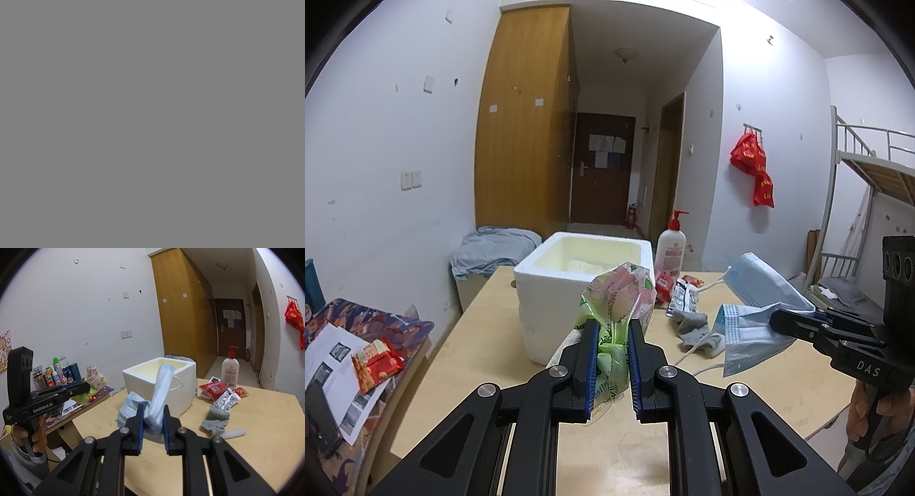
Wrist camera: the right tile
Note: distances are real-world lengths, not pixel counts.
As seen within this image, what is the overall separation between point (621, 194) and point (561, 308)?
407.9cm

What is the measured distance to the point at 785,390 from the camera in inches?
10.95

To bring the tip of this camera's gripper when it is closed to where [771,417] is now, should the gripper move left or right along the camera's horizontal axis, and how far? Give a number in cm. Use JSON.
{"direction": "right", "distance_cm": 5.0}

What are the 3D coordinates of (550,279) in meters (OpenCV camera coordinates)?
(-0.071, 0.016, 0.267)

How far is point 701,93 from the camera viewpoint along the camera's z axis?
5.333 ft

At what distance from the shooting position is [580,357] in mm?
88

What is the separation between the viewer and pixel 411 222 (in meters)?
0.84

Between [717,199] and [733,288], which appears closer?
[733,288]

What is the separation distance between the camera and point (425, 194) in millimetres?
923

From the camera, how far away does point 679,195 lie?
2298mm

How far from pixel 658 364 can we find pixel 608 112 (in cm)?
437.1

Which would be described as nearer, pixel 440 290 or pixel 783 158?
pixel 440 290

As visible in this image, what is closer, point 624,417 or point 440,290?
point 624,417

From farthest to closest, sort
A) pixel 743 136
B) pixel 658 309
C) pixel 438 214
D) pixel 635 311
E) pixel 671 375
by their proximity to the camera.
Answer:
pixel 743 136 → pixel 438 214 → pixel 658 309 → pixel 635 311 → pixel 671 375

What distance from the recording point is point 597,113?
3493 mm

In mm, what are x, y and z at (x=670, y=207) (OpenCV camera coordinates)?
(709, -691, 2708)

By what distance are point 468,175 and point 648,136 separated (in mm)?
2988

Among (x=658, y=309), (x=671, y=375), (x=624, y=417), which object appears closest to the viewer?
(x=671, y=375)

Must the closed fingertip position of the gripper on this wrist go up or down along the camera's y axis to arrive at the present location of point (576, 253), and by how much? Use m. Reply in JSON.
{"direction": "up", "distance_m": 0.057}

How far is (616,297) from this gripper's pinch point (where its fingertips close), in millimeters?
19

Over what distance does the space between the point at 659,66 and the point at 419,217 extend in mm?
3112

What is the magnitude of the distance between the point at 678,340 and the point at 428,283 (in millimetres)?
1307

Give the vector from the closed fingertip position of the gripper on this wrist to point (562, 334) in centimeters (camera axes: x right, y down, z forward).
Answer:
(-6.4, 5.6, 16.8)

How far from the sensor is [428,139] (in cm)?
82.9

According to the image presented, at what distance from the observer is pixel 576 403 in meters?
0.07

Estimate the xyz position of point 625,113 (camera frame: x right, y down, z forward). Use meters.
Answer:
(0.261, -2.685, 3.533)

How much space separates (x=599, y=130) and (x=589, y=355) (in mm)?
4280
